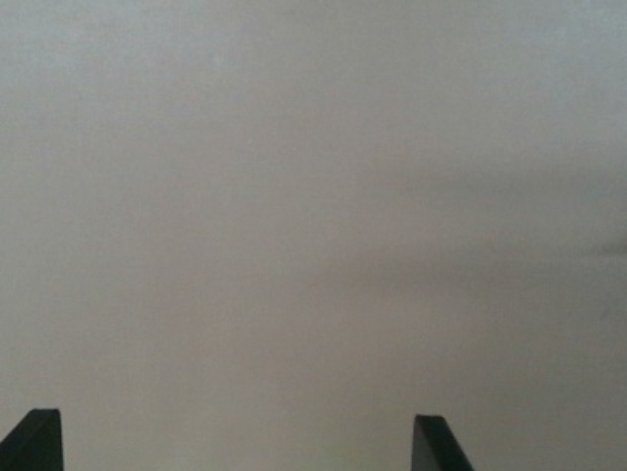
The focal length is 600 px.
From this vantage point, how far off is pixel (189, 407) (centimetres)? 66.0 centimeters
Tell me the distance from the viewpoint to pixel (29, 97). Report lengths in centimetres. 57.2 centimeters
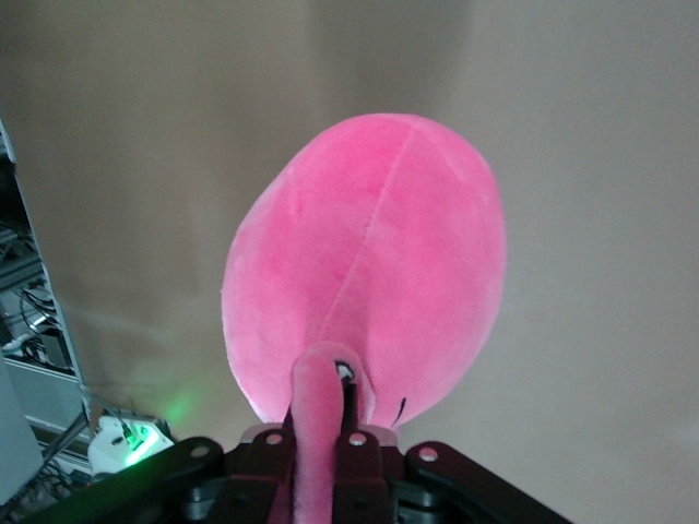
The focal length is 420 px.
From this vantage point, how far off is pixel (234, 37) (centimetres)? 49.7 centimeters
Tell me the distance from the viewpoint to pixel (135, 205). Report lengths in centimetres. 65.2 centimeters
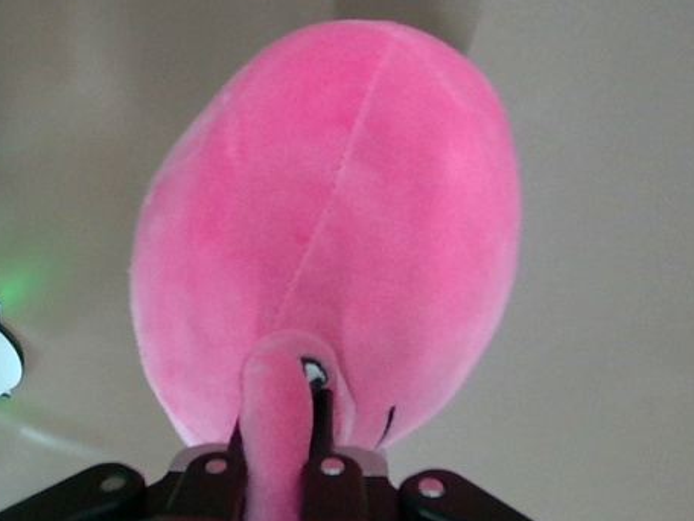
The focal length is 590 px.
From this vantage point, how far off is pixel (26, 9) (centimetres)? 53.0 centimeters
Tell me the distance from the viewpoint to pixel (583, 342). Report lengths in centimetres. 61.4 centimeters
